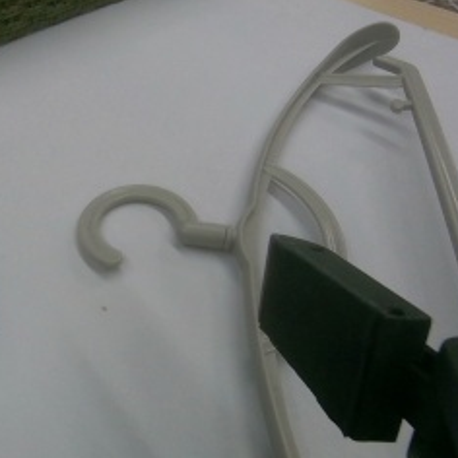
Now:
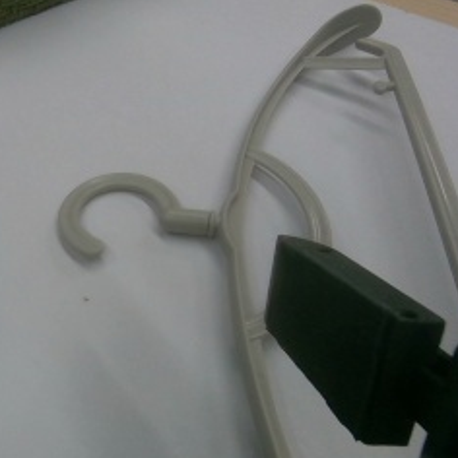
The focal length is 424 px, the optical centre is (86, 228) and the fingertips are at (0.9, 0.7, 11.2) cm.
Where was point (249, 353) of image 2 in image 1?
[264, 367]
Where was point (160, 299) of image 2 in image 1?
[176, 311]
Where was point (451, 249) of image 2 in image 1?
out of view
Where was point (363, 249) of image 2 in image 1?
[378, 264]
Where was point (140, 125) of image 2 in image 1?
[159, 137]
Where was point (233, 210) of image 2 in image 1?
[249, 225]
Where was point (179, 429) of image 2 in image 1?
[191, 440]
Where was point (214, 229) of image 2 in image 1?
[230, 243]
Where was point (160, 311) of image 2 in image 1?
[176, 322]
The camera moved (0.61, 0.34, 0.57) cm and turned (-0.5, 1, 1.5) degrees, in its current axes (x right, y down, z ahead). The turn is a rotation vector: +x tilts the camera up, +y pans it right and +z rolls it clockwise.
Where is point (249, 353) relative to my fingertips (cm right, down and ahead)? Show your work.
Same point in image 1: (264, 367)
Lens distortion: small
Corrected for the turn = (264, 367) rotated by (0.5, -1, -1.5) degrees = (258, 357)
Shift in x = 258 − 249 = 9 px, too small to triangulate
Depth by eye ≈ 17.5 cm
Right of the camera = (x − centre x) × depth ÷ focal length = (249 − 86) × 17.5 ÷ 424 = 6.7 cm
Down from the camera = (y − centre y) × depth ÷ focal length = (353 − 228) × 17.5 ÷ 424 = 5.2 cm
From the fingertips = (right, down, depth) − fingertips = (6.7, 5.2, 17.5) − (0.9, 0.7, 11.2) = (5.8, 4.5, 6.3) cm
Between the fingers? no
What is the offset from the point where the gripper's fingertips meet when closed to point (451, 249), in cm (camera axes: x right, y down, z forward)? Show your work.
Same point in image 1: out of view, so can't triangulate
Depth by eye ≈ 19.9 cm
Right of the camera ≈ 17.3 cm
Down from the camera ≈ 1.0 cm
From the fingertips = (right, down, depth) − fingertips = (17.3, 1.0, 19.9) − (0.9, 0.7, 11.2) = (16.4, 0.3, 8.7) cm
Between the fingers? no
